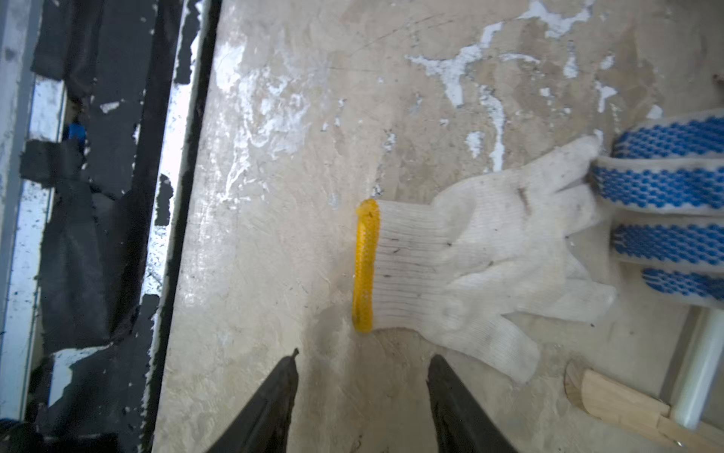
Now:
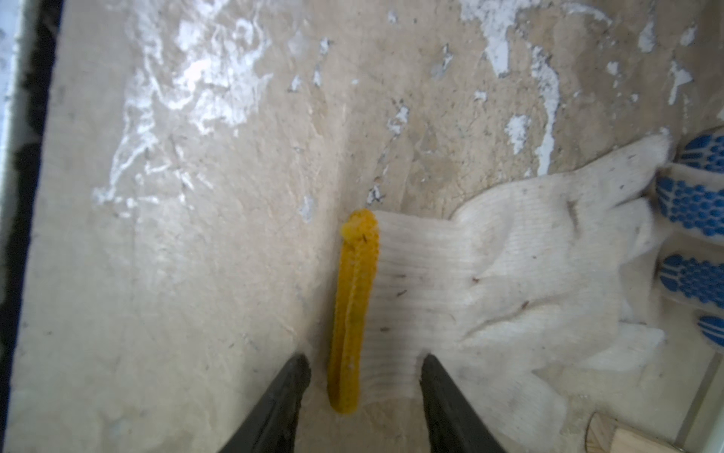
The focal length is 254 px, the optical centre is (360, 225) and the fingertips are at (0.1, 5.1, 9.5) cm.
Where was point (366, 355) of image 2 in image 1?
[376, 292]
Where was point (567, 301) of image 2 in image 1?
[520, 258]
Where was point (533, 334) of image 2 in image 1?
[495, 282]
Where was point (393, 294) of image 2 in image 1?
[391, 251]
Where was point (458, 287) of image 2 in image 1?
[436, 248]
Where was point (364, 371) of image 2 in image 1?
[375, 303]
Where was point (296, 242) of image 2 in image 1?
[328, 222]
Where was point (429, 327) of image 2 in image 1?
[418, 276]
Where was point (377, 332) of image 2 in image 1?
[382, 277]
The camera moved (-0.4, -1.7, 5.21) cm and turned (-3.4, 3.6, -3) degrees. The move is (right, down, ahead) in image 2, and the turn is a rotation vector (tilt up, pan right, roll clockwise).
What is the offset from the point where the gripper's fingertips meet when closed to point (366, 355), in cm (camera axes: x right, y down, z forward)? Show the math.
In image 1: (376, 292)
Lens distortion: small
Corrected for the turn = (376, 292) rotated by (3.4, -3.6, 3) degrees = (357, 276)
Parallax in y = 276 - 355 = -79 px
Pixels from centre = 276 - 225 = 51 px
Depth = (focal length · move down - pixels from centre · move ahead) / parallax = (254 · (-1.7) - 51 · 5.21) / (-79) = (-431.8 - 265.71) / (-79) = -697.51 / (-79) = 8.8 cm
Right of the camera ≈ 0.2 cm
Down from the camera ≈ 4.2 cm
From the fingertips = (right, down, depth) - fingertips = (0.2, 4.2, 8.8) - (0.1, 5.1, 9.5) = (0.1, -0.9, -0.7) cm
Between the fingers? maybe
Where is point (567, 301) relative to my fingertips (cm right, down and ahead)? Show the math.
In image 1: (520, 258)
Lens distortion: small
Corrected for the turn = (520, 258) rotated by (3.4, -3.6, 3) degrees = (496, 249)
Parallax in x = 496 - 567 = -71 px
Pixels from centre = 496 - 360 = 136 px
Depth = (focal length · move right - pixels from centre · move ahead) / parallax = (254 · (-0.4) - 136 · 5.21) / (-71) = (-101.6 - 708.56) / (-71) = -810.16 / (-71) = 11.4 cm
Right of the camera ≈ 9.3 cm
Down from the camera ≈ 3.2 cm
From the fingertips = (right, down, depth) - fingertips = (9.3, 3.2, 11.4) - (0.1, 5.1, 9.5) = (9.2, -1.9, 1.9) cm
Between the fingers? no
